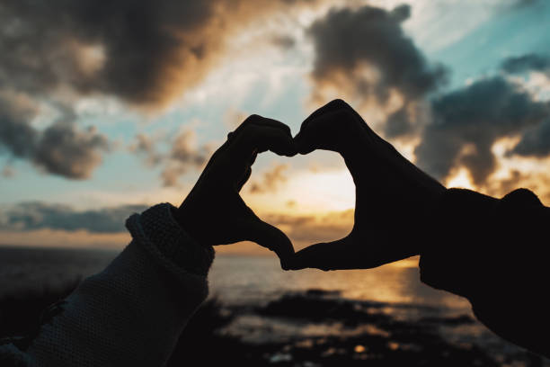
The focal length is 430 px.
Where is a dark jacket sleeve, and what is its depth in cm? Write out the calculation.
Location: (495, 261)
Edges: (454, 189), (547, 356)
Apparent size = √((547 - 454)² + (356 - 189)²) = 191 px
Actual size ≈ 18.0 cm
Depth = focal length · actual size / apparent size = 430 · 18.0 / 191 = 40.5 cm
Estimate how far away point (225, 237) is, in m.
0.53
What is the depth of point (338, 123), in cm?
51.6
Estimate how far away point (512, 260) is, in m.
0.39
